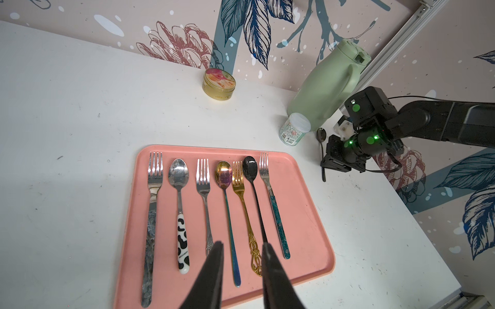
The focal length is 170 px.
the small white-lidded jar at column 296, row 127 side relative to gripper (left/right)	right
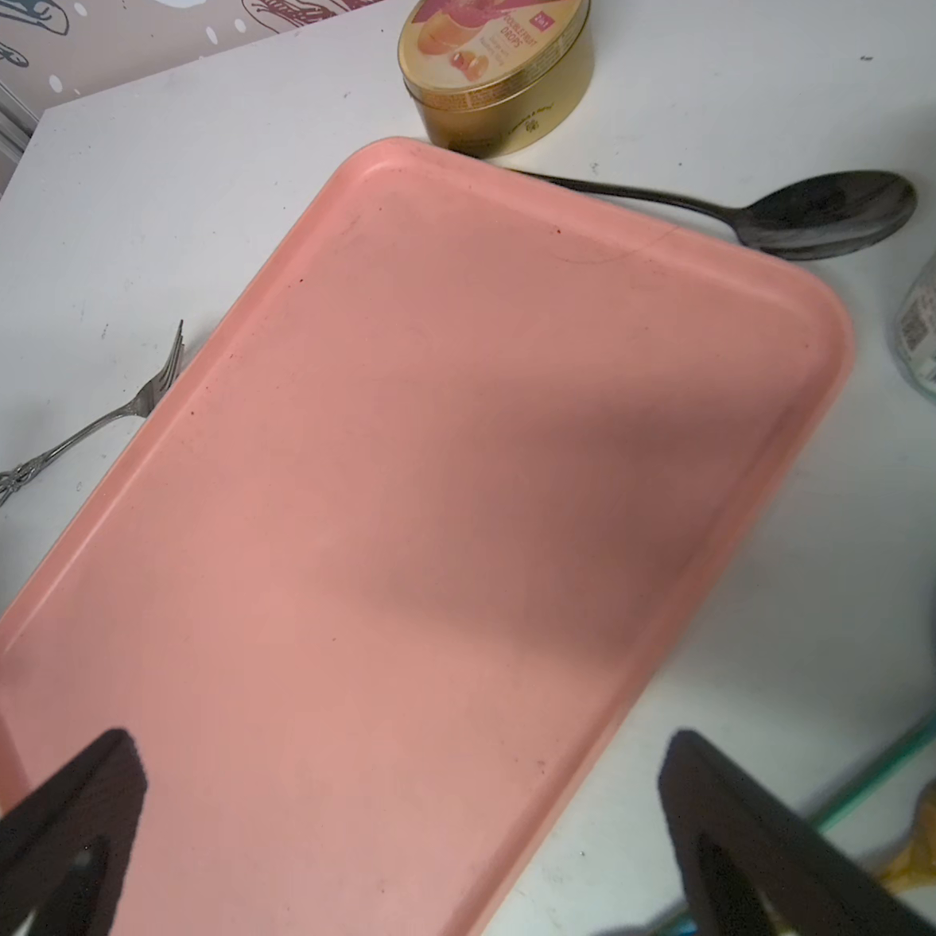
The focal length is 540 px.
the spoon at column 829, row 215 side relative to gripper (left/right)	right
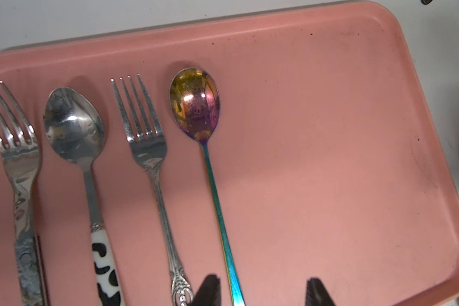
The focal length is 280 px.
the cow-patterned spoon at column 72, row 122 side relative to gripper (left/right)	left
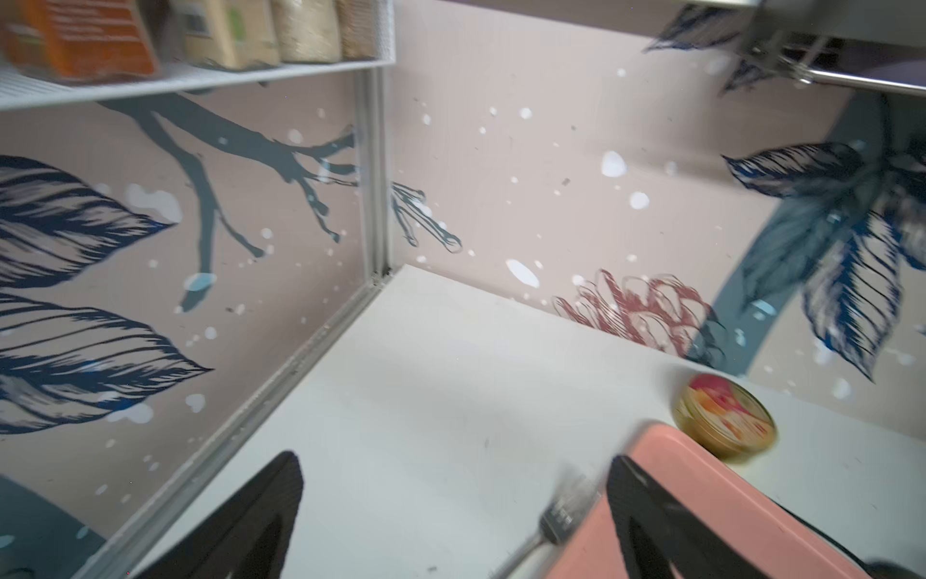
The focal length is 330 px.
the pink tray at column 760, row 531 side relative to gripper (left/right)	right
